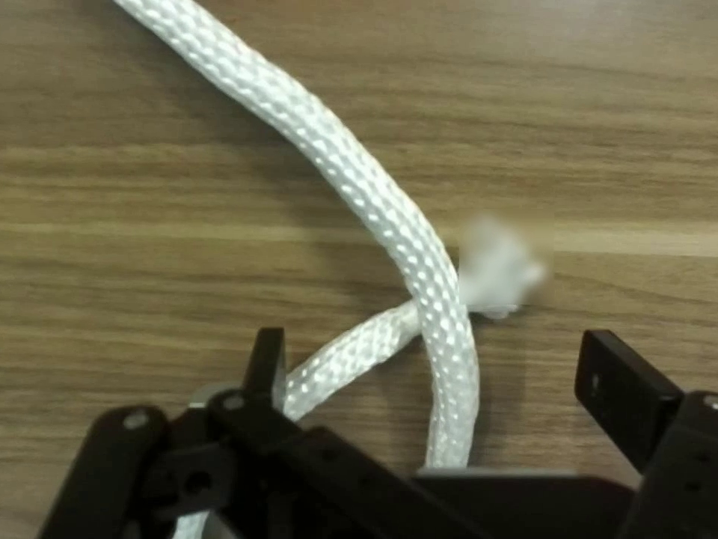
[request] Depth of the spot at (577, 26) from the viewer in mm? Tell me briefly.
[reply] The spot at (577, 26) sits about 165mm away.
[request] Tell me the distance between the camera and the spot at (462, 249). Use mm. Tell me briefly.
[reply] I'd say 175mm.
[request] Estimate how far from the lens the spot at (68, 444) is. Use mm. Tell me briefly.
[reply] Close to 172mm.
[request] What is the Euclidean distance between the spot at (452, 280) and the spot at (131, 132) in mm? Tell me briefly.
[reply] 101mm
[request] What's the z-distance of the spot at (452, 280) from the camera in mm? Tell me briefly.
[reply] About 157mm.
